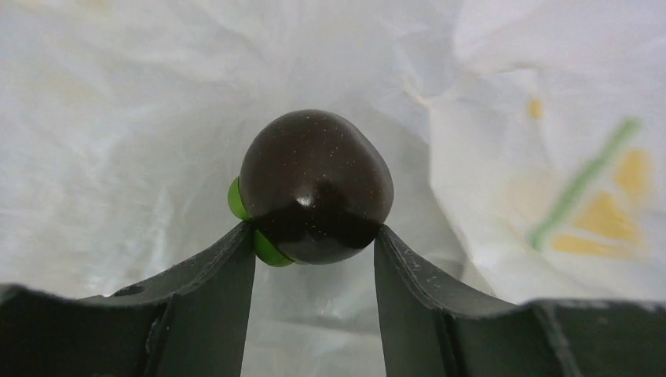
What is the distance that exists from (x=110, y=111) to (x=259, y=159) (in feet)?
0.377

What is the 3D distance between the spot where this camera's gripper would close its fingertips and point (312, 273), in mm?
64

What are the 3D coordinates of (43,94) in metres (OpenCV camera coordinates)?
(-0.152, -0.051, 0.176)

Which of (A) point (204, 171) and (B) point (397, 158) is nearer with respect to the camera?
(A) point (204, 171)

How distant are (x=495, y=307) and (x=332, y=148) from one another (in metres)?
0.078

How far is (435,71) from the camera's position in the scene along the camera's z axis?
0.858 ft

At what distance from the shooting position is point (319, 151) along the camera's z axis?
4.87 inches

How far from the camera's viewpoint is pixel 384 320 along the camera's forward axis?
0.121m

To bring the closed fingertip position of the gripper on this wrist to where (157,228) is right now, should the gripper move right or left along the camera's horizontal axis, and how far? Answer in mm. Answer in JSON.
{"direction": "left", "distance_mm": 88}

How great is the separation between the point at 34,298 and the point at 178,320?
32 mm

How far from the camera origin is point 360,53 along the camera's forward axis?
9.57 inches

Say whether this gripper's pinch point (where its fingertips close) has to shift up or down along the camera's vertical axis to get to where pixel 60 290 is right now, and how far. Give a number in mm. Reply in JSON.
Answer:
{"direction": "down", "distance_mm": 31}

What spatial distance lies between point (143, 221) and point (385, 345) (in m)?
0.140

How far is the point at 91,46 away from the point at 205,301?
183 mm

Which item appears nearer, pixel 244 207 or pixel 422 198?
pixel 244 207

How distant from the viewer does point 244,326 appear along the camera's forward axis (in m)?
0.122

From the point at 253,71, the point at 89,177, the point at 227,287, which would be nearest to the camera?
the point at 227,287

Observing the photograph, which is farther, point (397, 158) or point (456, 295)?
point (397, 158)

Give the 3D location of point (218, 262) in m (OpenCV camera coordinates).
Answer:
(-0.032, 0.020, 0.096)

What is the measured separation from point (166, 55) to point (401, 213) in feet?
0.579

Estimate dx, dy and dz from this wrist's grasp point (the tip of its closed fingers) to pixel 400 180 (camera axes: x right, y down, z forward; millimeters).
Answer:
(53, -25, 85)

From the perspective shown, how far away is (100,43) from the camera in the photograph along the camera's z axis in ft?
0.622

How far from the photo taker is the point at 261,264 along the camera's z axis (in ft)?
0.639

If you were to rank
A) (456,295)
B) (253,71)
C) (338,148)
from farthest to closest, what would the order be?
(253,71)
(338,148)
(456,295)

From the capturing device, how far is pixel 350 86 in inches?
9.26

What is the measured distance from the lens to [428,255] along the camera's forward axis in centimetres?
23.0

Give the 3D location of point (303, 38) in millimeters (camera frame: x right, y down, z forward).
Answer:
(-19, -104, 231)
